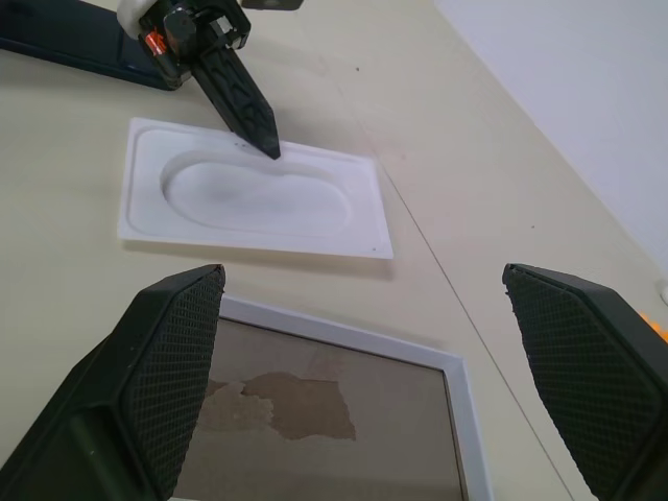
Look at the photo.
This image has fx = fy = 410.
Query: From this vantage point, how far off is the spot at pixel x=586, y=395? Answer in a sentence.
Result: Relative to the camera, the spot at pixel x=586, y=395 sits at a depth of 7.0cm.
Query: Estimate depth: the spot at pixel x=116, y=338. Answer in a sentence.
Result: By my estimate, the spot at pixel x=116, y=338 is 6.4cm from the camera.
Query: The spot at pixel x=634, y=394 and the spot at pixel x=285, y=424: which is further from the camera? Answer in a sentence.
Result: Of the two, the spot at pixel x=634, y=394 and the spot at pixel x=285, y=424, the farther is the spot at pixel x=285, y=424.
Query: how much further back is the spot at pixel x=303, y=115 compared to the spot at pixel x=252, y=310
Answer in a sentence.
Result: The range offset of the spot at pixel x=303, y=115 beyond the spot at pixel x=252, y=310 is 14.2cm.
